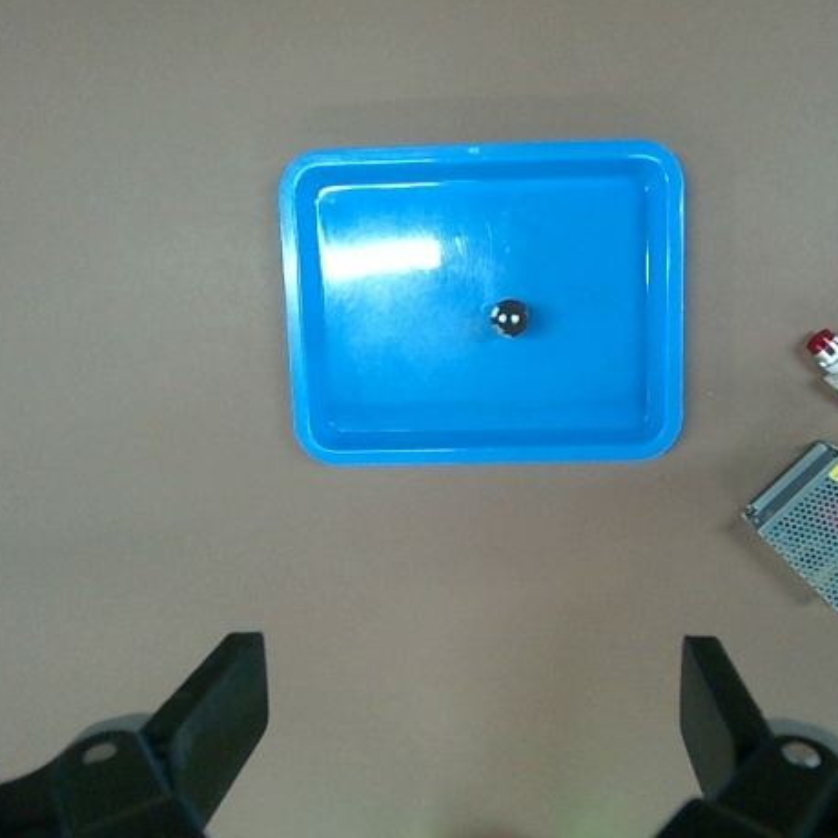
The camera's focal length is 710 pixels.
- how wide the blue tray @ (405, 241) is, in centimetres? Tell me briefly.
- Something like 33.4 cm.
